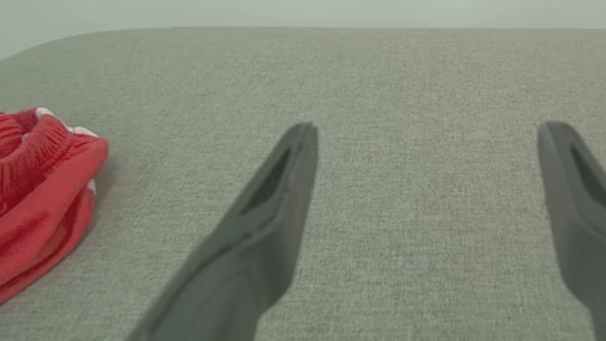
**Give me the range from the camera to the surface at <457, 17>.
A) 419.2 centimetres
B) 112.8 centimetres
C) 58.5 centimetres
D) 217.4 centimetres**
C)

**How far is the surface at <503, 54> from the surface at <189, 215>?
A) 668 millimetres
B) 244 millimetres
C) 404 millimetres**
B)

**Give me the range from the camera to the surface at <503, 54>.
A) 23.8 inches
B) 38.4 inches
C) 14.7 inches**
C)

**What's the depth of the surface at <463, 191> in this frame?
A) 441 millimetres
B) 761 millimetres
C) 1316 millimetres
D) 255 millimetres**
D)

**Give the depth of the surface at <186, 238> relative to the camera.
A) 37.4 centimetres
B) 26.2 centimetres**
B)

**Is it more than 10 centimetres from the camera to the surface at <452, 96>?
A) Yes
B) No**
A)

